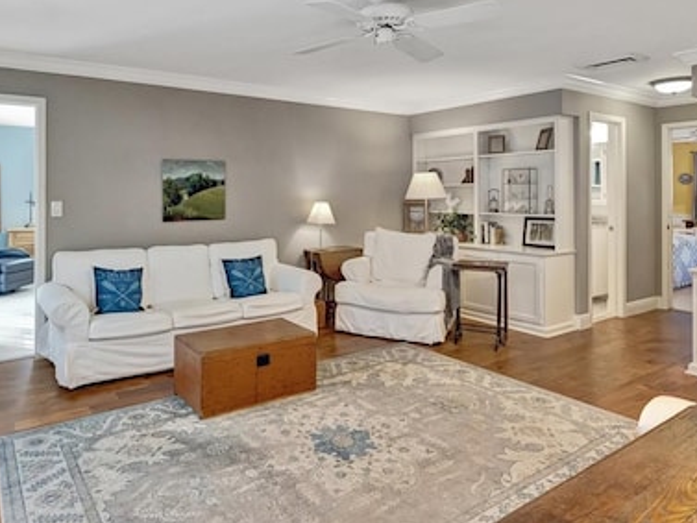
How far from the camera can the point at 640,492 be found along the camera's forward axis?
1.22m

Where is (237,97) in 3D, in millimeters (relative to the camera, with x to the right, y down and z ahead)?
(-1086, -1609, 5065)

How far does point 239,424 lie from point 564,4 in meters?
3.01

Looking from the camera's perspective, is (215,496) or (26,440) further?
(26,440)

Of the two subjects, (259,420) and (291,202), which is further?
(291,202)

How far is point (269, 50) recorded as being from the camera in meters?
3.86

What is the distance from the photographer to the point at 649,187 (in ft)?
20.4

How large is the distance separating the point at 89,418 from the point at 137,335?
74 centimetres

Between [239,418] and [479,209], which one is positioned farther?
[479,209]

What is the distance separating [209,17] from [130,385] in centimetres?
250

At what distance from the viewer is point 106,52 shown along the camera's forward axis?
3.87 meters

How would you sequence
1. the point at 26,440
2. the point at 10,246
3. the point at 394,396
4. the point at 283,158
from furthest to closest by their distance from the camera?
the point at 10,246
the point at 283,158
the point at 394,396
the point at 26,440

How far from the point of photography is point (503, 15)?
125 inches

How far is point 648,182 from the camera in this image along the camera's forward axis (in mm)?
6179

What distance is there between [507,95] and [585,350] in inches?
99.2

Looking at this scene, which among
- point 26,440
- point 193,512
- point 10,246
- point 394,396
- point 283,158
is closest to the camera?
point 193,512

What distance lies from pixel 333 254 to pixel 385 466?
3.14m

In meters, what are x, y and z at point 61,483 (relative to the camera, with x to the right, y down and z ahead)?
(-1.31, 1.00, 2.48)

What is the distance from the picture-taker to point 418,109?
6375 millimetres

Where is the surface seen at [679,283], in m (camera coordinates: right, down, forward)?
(4.38, 0.26, 7.59)

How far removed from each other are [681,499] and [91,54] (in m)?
4.33

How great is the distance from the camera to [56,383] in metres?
3.74

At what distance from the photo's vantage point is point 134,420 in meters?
3.14
